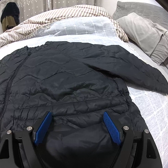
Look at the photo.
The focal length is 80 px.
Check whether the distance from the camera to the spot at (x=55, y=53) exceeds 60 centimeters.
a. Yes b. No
b
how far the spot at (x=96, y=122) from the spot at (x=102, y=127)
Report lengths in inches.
0.6 inches
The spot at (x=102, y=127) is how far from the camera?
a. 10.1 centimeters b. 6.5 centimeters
a
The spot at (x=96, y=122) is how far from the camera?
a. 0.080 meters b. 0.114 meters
b
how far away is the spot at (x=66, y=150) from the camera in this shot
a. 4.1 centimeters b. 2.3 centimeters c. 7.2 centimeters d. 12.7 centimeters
c
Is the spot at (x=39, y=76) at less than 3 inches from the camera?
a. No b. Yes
a
